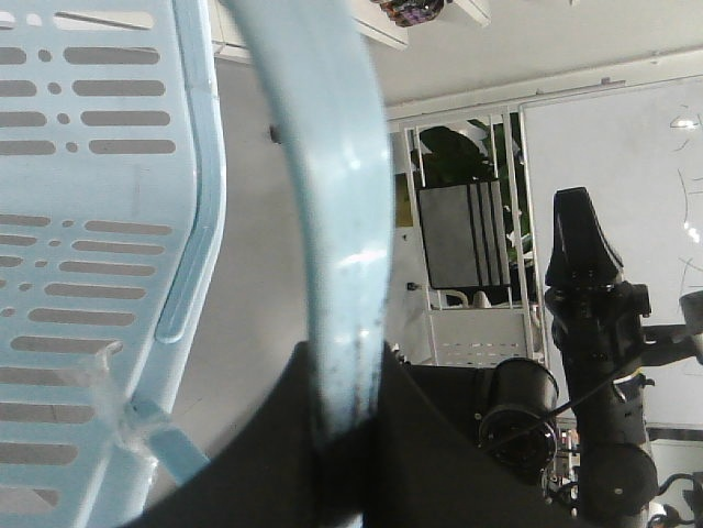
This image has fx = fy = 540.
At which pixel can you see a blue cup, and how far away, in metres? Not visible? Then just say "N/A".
N/A
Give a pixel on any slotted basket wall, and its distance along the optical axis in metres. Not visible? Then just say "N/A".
<89, 220>, 0.292m
